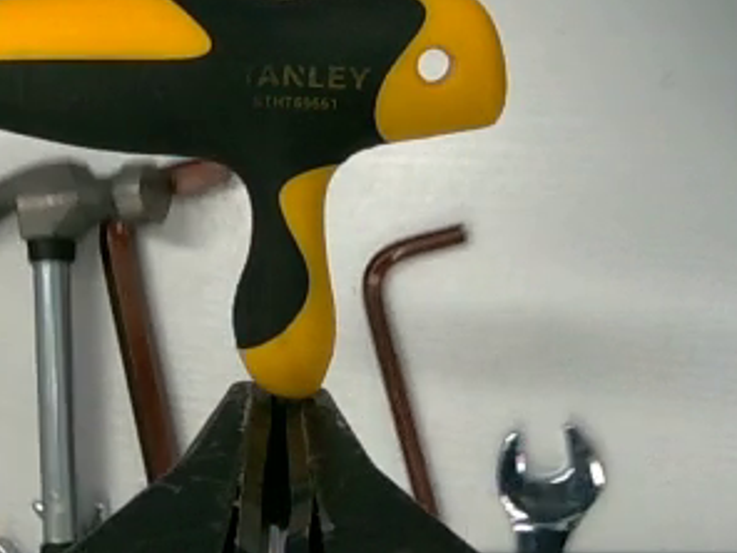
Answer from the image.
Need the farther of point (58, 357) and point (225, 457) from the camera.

point (58, 357)

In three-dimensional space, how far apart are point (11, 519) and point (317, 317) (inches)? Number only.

8.9

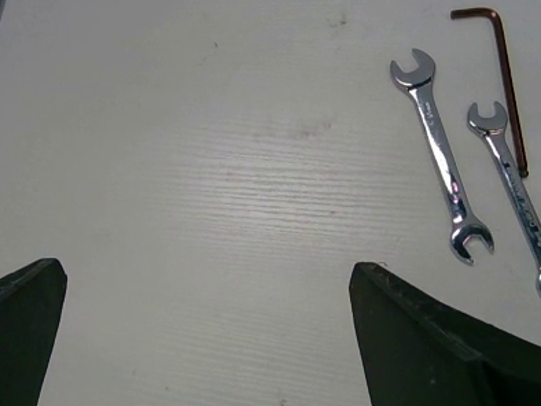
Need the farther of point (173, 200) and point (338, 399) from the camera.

point (173, 200)

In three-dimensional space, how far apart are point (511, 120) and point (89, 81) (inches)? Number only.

12.0

